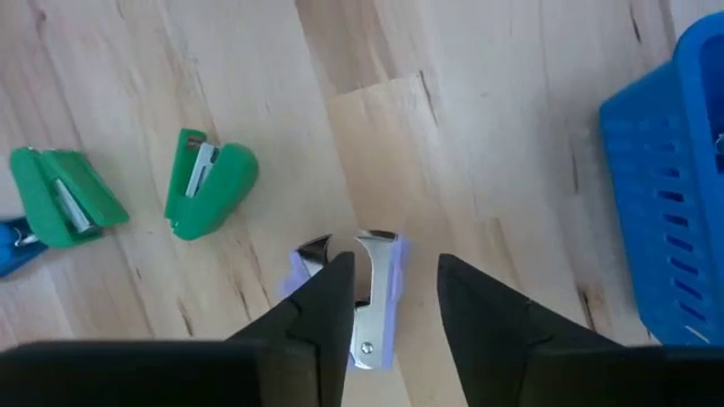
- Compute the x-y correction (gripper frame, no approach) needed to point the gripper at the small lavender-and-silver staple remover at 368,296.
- 0.9 cm left; 2.8 cm down
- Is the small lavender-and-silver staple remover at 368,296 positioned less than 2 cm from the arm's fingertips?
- No
